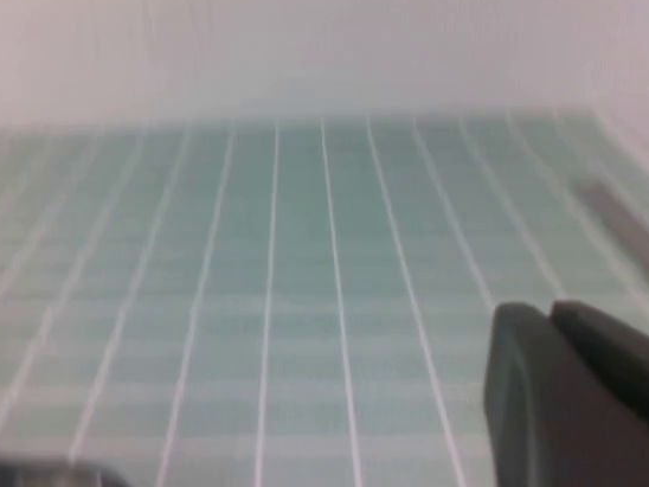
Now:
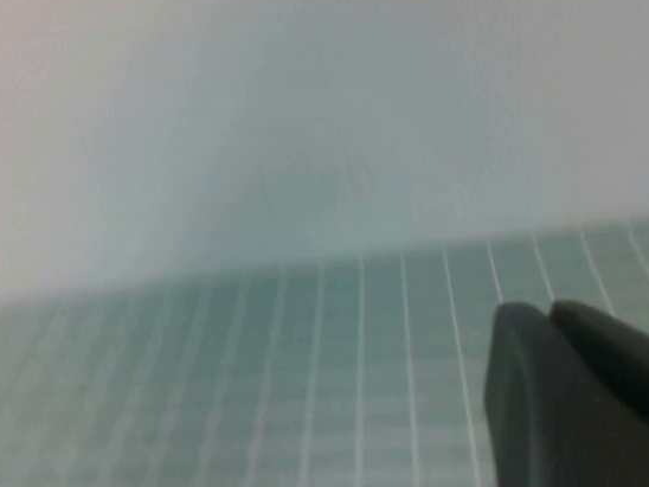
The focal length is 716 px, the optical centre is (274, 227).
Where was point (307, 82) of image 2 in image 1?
out of view
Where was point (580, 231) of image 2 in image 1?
[400, 109]
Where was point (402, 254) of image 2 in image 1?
[222, 114]
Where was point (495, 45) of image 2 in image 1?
out of view
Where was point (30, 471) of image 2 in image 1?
out of view
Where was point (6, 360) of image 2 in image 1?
out of view
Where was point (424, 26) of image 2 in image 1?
out of view
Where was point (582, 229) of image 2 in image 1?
[401, 108]
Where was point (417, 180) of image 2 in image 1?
[245, 22]
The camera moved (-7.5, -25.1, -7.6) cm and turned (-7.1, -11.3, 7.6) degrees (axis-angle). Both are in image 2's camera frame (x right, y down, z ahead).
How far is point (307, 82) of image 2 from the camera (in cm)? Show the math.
Same point in image 1: out of view, so can't triangulate
Estimated depth ≈ 70.9 cm
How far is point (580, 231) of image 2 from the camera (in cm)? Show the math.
Same point in image 1: (400, 109)
Lens distortion: small
Without the rotation = (400, 109) rotated by (7.1, 11.3, -7.6) degrees = (534, -21)
Parallax in y = -21 - 231 = -252 px
Pixels from centre = -21 - 227 = -248 px
Depth = (focal length · move down - pixels from centre · move ahead) / parallax = (716 · (-25.1) - (-248) · (-7.6)) / (-252) = (-17971.6 - 1884.8) / (-252) = -19856.4 / (-252) = 78.8 cm
